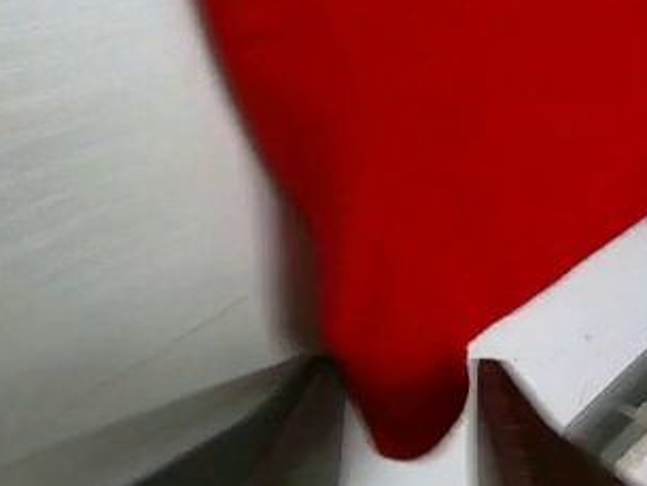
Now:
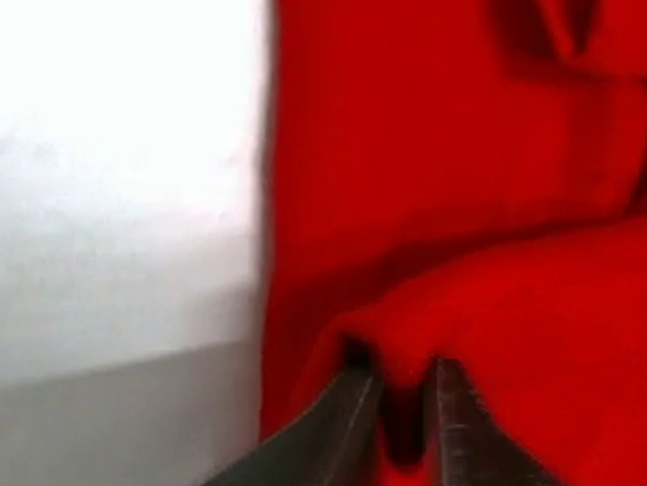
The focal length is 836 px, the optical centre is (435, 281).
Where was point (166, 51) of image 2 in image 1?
out of view
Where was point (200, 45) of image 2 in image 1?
out of view
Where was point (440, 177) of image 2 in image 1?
out of view
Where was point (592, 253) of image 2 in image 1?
out of view
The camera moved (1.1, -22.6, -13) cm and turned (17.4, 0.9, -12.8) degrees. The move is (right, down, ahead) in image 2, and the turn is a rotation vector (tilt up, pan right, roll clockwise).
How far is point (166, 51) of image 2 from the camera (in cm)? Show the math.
Same point in image 1: out of view, so can't triangulate
Depth by eye ~ 13.5 cm
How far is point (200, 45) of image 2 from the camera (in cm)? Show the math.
Same point in image 1: out of view, so can't triangulate
Depth by eye ~ 13.9 cm
